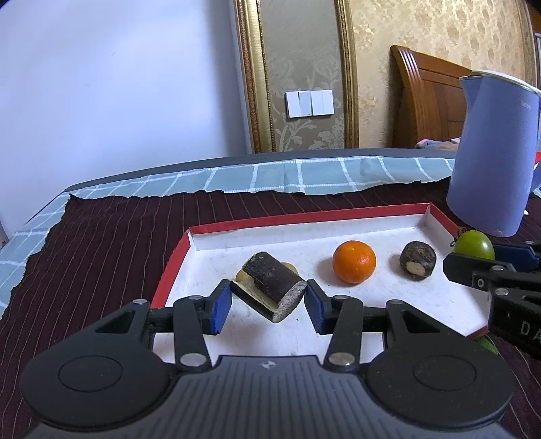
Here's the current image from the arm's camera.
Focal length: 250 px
How far is pixel (412, 139) to pixel (343, 46)?
A: 467 millimeters
B: 784 millimeters
C: 1316 millimeters
D: 2210 millimeters
Answer: A
If I'm looking through this camera, how far away is pixel (110, 100)?
A: 680 millimeters
B: 441 millimeters
Answer: A
Which is further off, pixel (410, 225) or pixel (343, 46)?
A: pixel (410, 225)
B: pixel (343, 46)
Answer: B
If I drew a straight line from pixel (410, 68) to pixel (110, 100), how long would it be?
A: 1964 millimeters
B: 673 millimeters
C: 394 millimeters
D: 1149 millimeters
Answer: D
For this image, determine the depth of pixel (410, 68).
A: 763 millimeters
B: 387 millimeters
Answer: A
Pixel (438, 150) vs pixel (412, 139): is the first one farther from the camera?
A: Yes
B: No
Answer: B
Distance of pixel (81, 214) from the lens?
A: 902 millimeters
B: 435 millimeters
Answer: B
